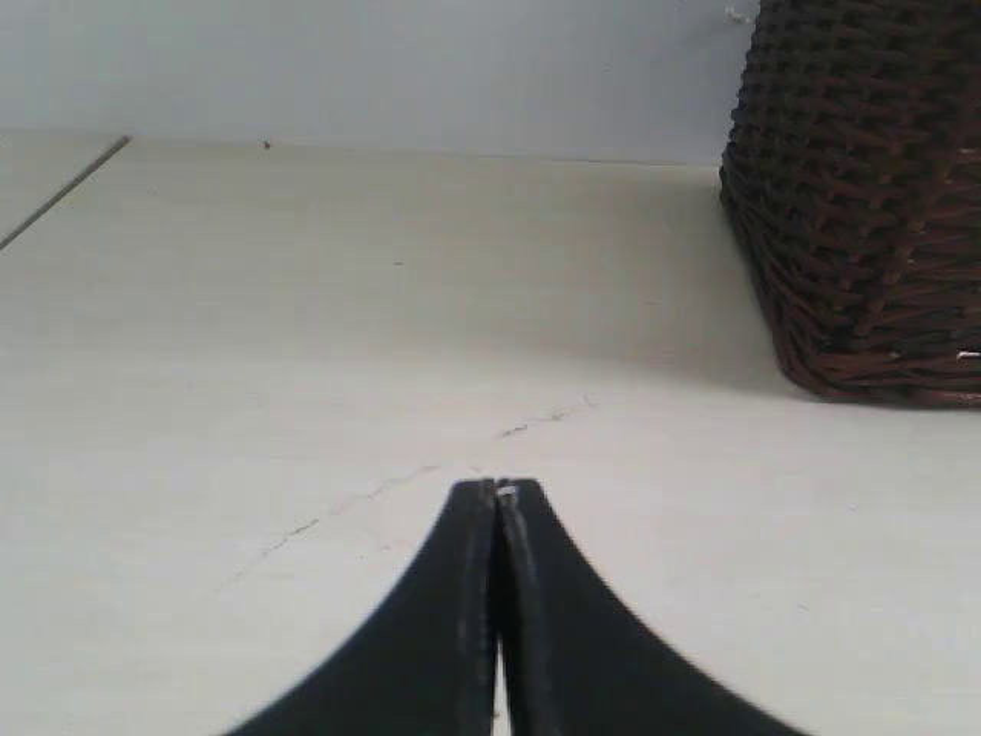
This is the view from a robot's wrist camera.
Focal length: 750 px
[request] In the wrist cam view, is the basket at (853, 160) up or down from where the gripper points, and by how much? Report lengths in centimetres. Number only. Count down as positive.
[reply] -2.1
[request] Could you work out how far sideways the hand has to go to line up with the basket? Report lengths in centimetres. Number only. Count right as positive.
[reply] 17.7
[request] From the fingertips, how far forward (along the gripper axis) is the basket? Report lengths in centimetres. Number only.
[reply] 27.8
